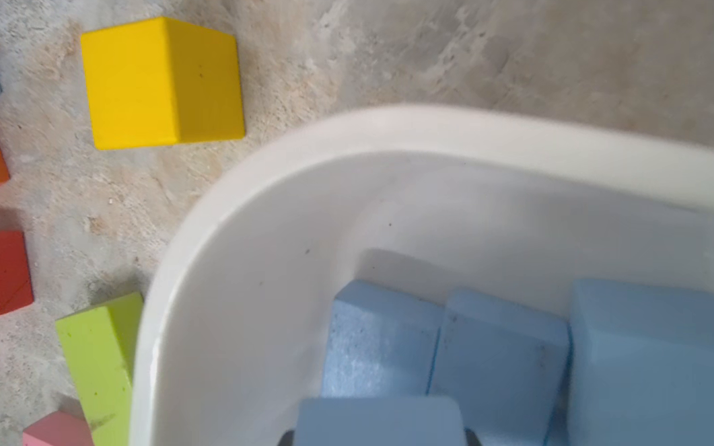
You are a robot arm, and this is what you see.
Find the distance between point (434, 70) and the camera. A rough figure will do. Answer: around 5 inches
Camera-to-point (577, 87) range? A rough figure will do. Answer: around 4 inches
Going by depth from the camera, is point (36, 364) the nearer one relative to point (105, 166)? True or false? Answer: false
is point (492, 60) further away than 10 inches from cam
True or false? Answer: false
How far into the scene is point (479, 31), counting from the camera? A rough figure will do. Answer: around 4 inches
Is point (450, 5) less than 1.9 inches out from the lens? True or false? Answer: false
